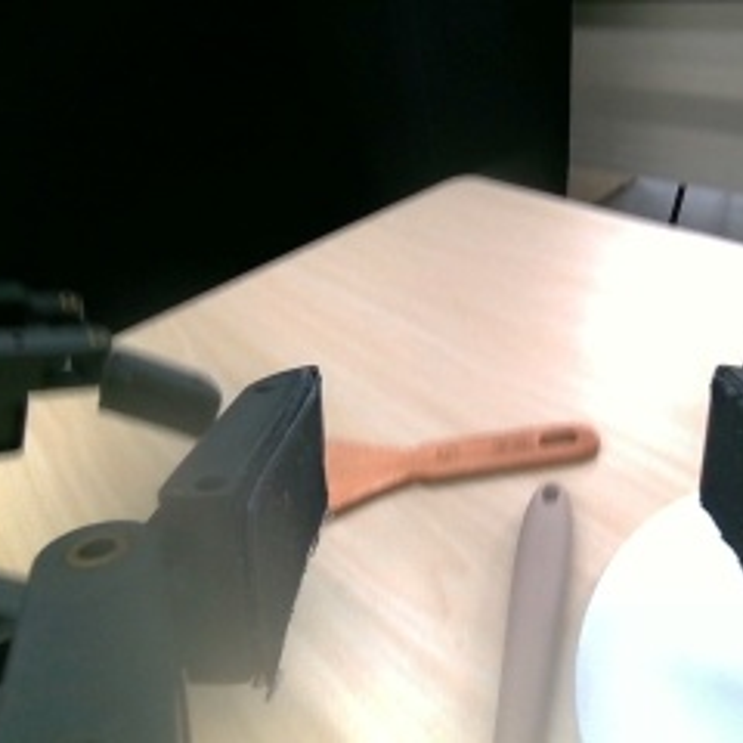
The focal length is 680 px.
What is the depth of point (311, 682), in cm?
26.3
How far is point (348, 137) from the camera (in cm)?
144.7
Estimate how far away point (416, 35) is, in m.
1.366
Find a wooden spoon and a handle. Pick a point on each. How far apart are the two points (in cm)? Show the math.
Wooden spoon: pixel (369, 469), depth ≈ 34.8 cm
Handle: pixel (543, 444), depth ≈ 34.9 cm
Offset across the image ≈ 9.0 cm
Depth offset = 34.9 - 34.8 = 0.1 cm
Straight-line distance = √(offset across the image² + depth offset²) = √(9.0² + 0.1²) = 9.0 cm
